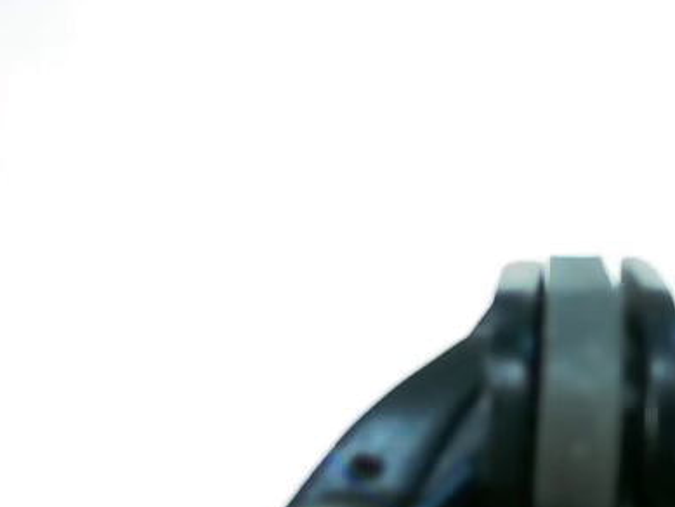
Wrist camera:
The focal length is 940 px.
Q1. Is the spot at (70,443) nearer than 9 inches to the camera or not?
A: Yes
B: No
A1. B

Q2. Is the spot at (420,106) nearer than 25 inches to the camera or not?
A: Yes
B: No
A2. A

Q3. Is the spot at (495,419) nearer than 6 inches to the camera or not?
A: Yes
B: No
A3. A

